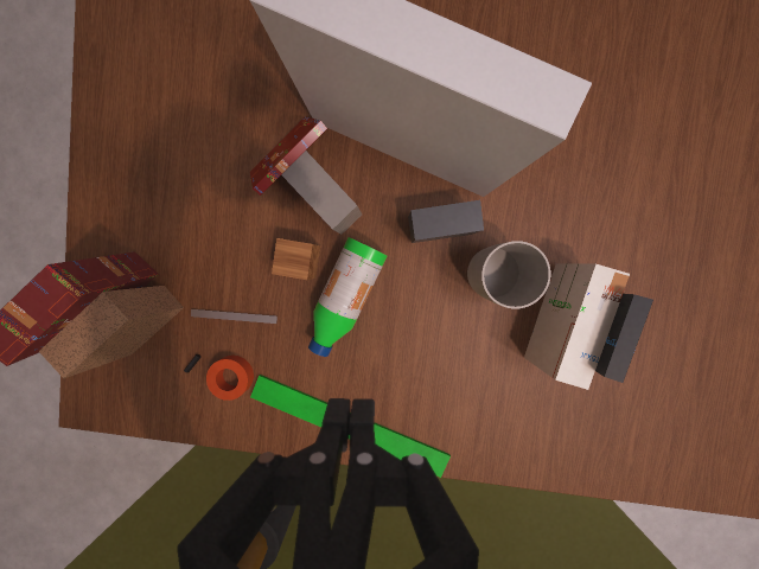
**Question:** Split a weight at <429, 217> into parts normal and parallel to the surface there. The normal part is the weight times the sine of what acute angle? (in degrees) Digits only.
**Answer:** 90

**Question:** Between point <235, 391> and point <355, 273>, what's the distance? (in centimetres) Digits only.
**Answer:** 24.3

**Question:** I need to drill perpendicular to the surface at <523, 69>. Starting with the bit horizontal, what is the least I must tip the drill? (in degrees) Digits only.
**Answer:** 90

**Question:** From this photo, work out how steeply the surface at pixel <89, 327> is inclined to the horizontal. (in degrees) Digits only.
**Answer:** 0

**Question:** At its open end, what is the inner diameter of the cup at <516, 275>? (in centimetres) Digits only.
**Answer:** 7.2

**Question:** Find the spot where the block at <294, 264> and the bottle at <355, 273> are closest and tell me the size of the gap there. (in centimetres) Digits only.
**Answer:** 2.2

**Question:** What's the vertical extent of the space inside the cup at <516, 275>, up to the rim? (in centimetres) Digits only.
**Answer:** 7.5

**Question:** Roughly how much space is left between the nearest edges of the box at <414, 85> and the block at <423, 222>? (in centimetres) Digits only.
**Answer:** 2.2

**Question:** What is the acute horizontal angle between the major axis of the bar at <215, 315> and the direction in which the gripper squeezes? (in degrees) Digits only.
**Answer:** 4

